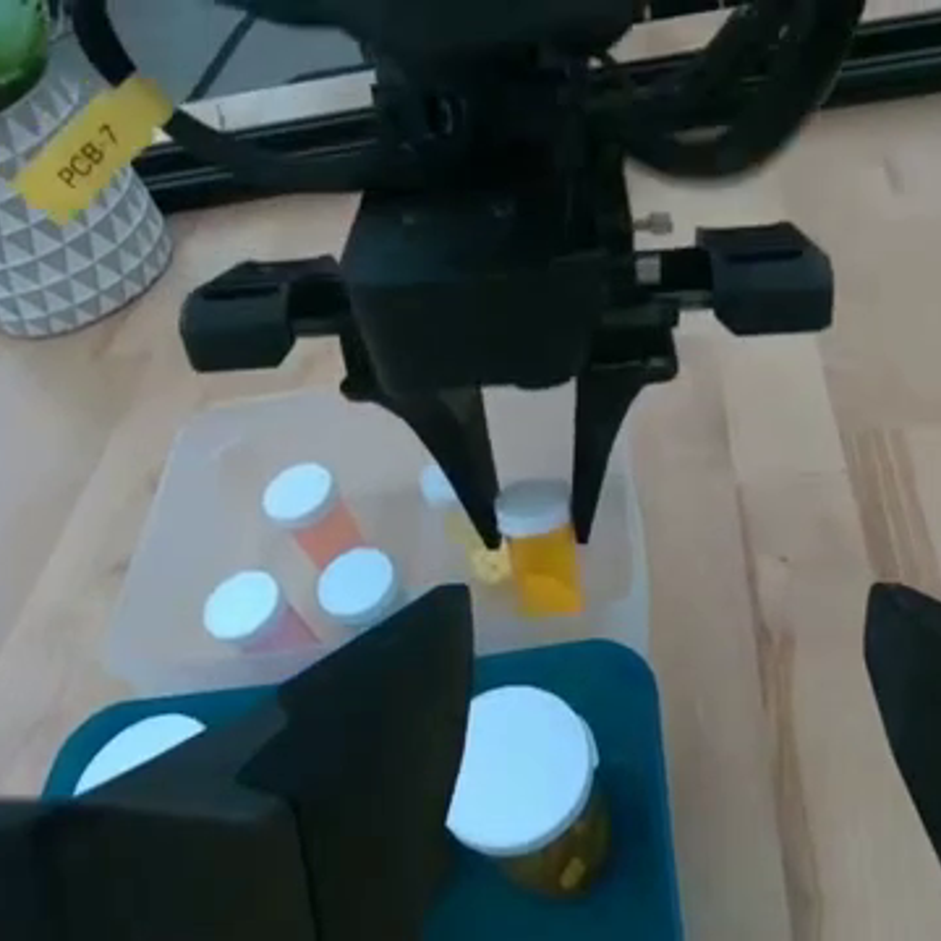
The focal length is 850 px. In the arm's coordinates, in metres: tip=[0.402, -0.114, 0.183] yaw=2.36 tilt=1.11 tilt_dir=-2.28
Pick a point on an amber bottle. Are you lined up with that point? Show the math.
Amber bottle: at (547, 568)
Going straight down, the gripper lands: below the image
Gap right in the image ≈ -0.045 m
Gap up in the image ≈ 0.109 m
Image right, in the arm's axes = (cos(yaw), sin(yaw)) = (cos(2.36), sin(2.36)) = (-0.710, 0.704)
Image up, in the arm's axes = (-sin(yaw), cos(yaw)) = (-0.704, -0.710)
Move = gap right × image right + gap up × image up = -0.045 × (-0.710, 0.704) + 0.109 × (-0.704, -0.710) = (-0.045, -0.109) m
New position = tip + move = (0.402, -0.114) + (-0.045, -0.109) = (0.357, -0.223) m
Distance to move = √((-0.045)² + (-0.109)²) = 0.118 m
Lined up (within 0.02 m)? 0.118 ≥ 0.02, so no
